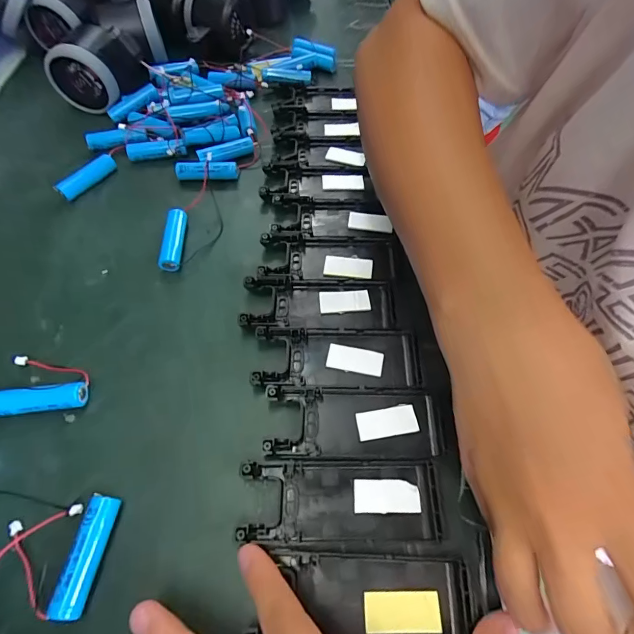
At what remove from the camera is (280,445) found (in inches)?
8.83

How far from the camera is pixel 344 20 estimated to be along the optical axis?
465 millimetres

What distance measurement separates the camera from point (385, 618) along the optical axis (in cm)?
19.1

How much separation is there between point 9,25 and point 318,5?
1.096 ft

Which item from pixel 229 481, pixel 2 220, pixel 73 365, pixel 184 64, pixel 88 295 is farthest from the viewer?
pixel 184 64

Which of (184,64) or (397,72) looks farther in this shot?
(184,64)

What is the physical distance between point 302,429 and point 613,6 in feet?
0.845

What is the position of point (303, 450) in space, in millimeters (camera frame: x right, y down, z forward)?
(-7, 74, 229)

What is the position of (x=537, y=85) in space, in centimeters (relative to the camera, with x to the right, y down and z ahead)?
(12.6, -13.2, 21.5)

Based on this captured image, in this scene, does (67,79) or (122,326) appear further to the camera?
(67,79)

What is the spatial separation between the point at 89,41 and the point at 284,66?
0.183m

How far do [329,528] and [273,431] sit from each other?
58 millimetres

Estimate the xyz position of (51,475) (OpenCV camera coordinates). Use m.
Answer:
(-0.143, 0.085, 0.225)

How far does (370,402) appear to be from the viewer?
239 millimetres

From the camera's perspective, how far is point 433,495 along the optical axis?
0.685ft

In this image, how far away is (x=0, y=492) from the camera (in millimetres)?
220

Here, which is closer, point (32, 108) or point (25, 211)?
point (25, 211)

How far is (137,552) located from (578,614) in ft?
0.634

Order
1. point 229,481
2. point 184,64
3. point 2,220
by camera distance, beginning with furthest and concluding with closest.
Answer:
point 184,64, point 2,220, point 229,481

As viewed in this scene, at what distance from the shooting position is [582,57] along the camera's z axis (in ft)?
0.615

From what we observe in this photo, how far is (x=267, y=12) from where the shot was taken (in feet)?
1.570

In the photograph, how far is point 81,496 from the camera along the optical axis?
0.220 meters

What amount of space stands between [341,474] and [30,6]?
1.652 feet
